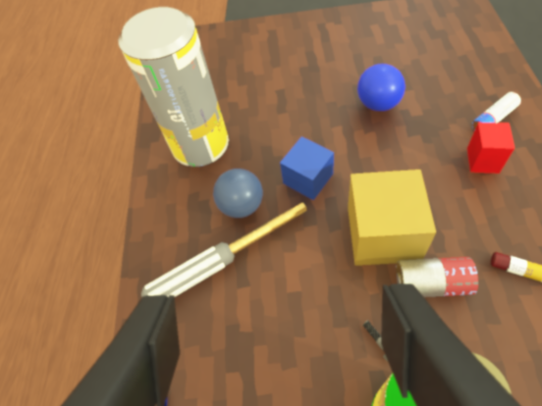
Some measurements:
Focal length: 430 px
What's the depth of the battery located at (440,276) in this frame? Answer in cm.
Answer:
From the look of it, the battery located at (440,276) is 29.5 cm from the camera.
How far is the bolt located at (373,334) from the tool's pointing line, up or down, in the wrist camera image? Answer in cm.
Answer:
In the gripper frame, the vertical correction needed to align with the bolt located at (373,334) is 10.3 cm down.
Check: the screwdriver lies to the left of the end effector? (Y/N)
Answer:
Y
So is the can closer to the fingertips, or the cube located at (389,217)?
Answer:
If you compare the can and the cube located at (389,217), the one nearest the gripper jaws is the cube.
